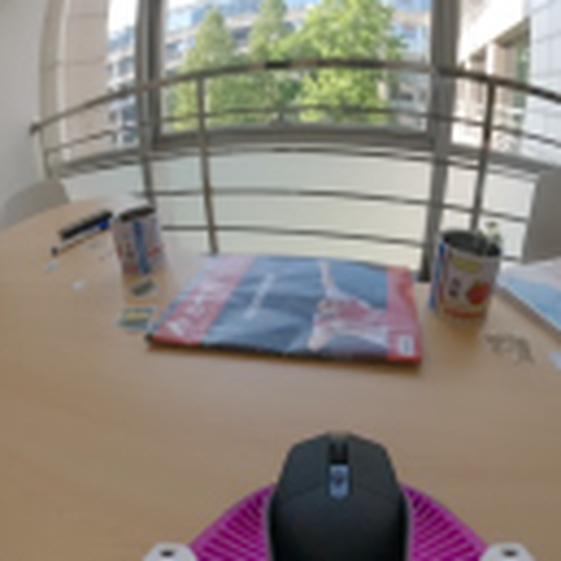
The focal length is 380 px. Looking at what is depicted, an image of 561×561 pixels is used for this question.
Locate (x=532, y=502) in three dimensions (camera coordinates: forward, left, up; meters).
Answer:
(0.186, -0.173, -0.148)

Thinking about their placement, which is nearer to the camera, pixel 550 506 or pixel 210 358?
pixel 550 506

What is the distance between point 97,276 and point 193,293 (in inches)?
8.16

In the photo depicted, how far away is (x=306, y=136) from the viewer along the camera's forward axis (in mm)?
1716

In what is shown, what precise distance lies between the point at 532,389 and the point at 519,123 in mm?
1551

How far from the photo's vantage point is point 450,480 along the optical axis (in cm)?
21.8

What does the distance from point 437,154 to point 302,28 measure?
85.6 centimetres

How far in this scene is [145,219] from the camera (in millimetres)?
504

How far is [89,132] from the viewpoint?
80.50 inches

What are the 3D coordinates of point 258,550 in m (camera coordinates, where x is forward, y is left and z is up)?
(0.088, 0.009, -0.075)

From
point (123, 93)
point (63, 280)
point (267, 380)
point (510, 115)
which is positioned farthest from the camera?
point (123, 93)

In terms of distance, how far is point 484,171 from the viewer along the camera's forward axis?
56.42 inches

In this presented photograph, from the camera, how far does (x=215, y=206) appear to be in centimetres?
197.6

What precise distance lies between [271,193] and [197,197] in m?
0.431

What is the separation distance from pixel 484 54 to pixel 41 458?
196.0 cm

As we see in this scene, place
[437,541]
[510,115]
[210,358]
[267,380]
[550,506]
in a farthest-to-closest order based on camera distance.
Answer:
[510,115] > [210,358] > [267,380] > [550,506] > [437,541]

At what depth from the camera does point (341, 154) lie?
166.0 centimetres

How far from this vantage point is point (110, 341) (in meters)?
0.397

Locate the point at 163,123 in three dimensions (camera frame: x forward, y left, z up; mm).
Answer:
(1927, 671, 893)

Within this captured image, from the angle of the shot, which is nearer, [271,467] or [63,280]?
[271,467]

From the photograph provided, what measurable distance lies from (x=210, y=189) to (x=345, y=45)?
3.166 feet

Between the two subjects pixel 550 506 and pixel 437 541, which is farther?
pixel 550 506

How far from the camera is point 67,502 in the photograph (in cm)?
21.9
